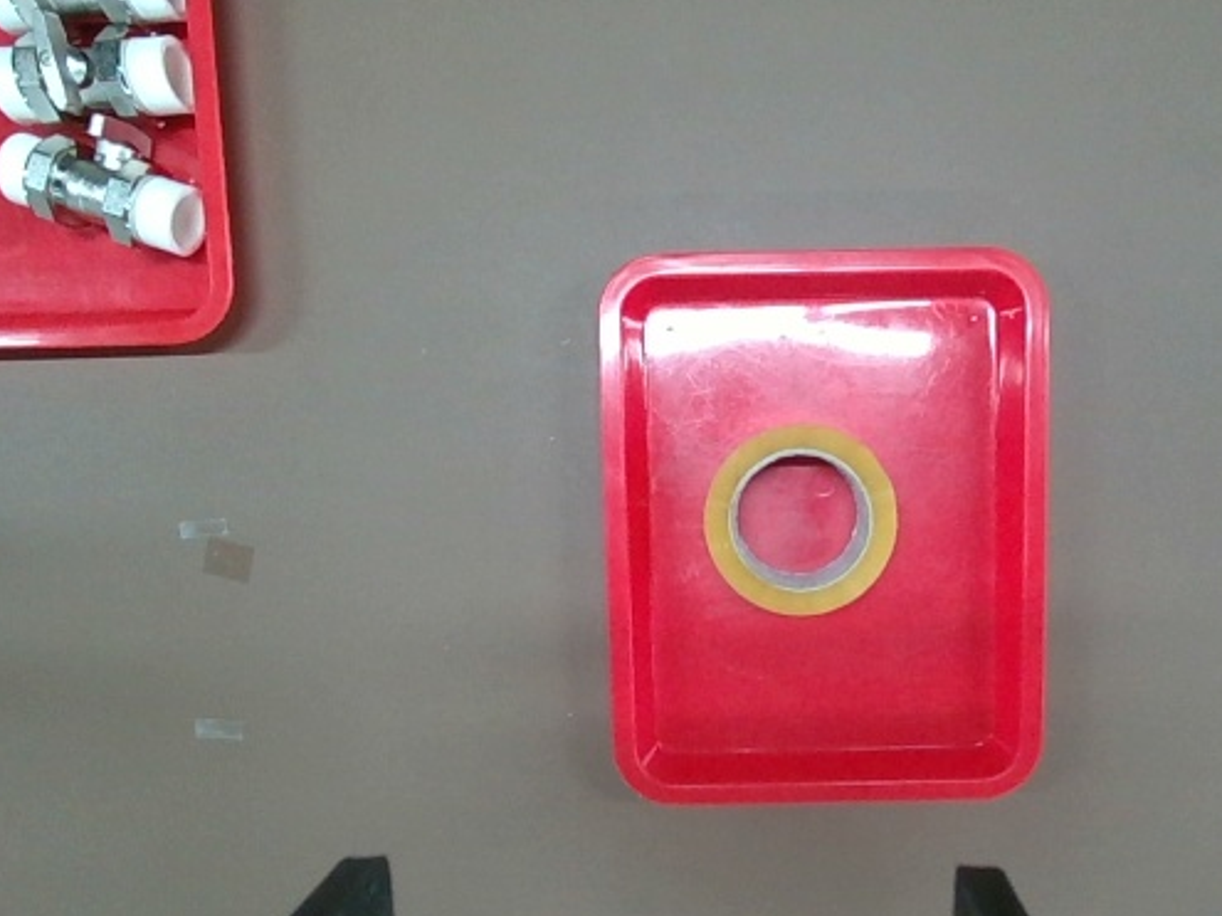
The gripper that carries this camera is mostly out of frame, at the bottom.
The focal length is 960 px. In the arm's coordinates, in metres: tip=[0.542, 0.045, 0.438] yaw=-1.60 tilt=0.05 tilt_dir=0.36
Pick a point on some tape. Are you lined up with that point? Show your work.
Tape: pixel (801, 596)
Spot straight below the gripper: (732, 587)
Error right in the picture ≈ 0.042 m
Error up in the picture ≈ -0.006 m
Picture right, in the arm's axes = (cos(yaw), sin(yaw)) = (cos(-1.60), sin(-1.60)) = (-0.029, -1.000)
Picture up, in the arm's axes = (-sin(yaw), cos(yaw)) = (1.000, -0.029)
Move = error right × picture right + error up × picture up = 0.042 × (-0.029, -1.000) + (-0.006) × (1.000, -0.029) = (-0.007, -0.042) m
Goal = tip + move = (0.542, 0.045) + (-0.007, -0.042) = (0.535, 0.003) m
Distance to move = √((-0.007)² + (-0.042)²) = 0.043 m
Lined up (within 0.02 m)? 0.043 ≥ 0.02, so no
